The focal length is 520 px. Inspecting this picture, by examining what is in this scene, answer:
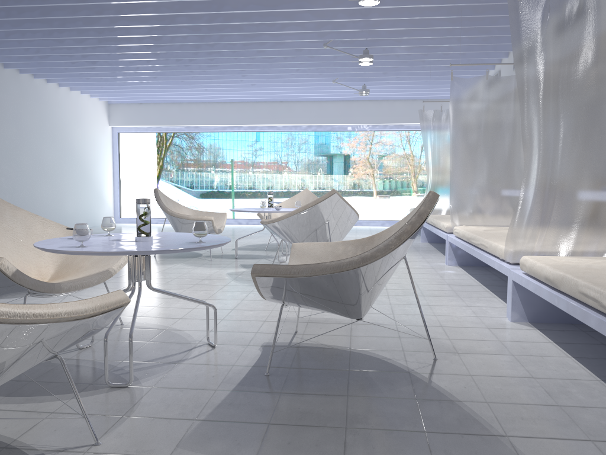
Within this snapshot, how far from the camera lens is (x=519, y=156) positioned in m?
5.15

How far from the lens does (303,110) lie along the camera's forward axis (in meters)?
10.3

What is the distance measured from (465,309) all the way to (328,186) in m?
8.91

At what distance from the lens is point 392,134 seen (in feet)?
39.0

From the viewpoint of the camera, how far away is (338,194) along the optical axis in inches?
178

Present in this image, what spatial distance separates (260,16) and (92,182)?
6063 millimetres

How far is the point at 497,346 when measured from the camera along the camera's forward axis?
2.56m

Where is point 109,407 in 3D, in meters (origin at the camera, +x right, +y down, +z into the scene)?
(-0.68, 0.63, 1.83)

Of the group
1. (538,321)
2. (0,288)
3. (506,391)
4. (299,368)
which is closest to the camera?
(506,391)

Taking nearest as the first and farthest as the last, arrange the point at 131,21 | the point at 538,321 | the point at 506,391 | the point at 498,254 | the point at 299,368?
the point at 506,391, the point at 299,368, the point at 538,321, the point at 498,254, the point at 131,21

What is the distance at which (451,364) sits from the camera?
2297 millimetres

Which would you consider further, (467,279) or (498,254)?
(467,279)

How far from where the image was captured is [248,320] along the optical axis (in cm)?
304

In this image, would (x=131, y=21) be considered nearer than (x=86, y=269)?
No

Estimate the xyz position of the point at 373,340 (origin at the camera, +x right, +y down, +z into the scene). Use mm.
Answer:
(355, 571, 2658)

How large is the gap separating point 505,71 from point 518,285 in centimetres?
483

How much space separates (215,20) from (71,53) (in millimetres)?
2410

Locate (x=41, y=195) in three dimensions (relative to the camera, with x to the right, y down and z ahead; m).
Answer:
(-4.22, -0.51, 8.46)

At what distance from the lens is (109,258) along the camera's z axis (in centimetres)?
291

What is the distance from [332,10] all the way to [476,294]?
3205 mm

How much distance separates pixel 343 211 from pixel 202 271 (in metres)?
1.39

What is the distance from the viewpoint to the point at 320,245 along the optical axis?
2827 millimetres

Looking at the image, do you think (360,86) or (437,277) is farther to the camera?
(360,86)
